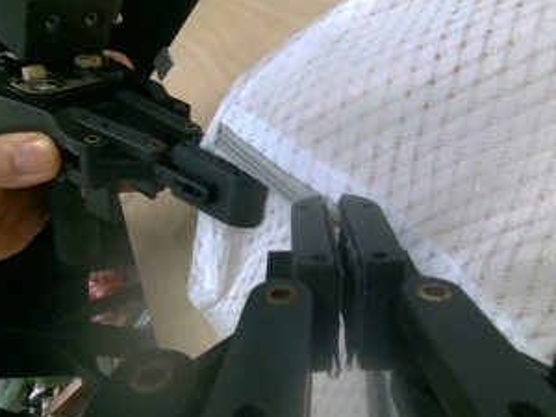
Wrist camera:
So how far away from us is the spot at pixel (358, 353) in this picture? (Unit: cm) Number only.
7.8
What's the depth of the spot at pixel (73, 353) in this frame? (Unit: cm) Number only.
143.1
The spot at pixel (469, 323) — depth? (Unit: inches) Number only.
2.3
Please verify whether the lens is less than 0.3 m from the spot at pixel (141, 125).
yes
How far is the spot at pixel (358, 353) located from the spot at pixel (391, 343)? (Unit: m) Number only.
0.007
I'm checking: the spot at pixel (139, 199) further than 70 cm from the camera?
no
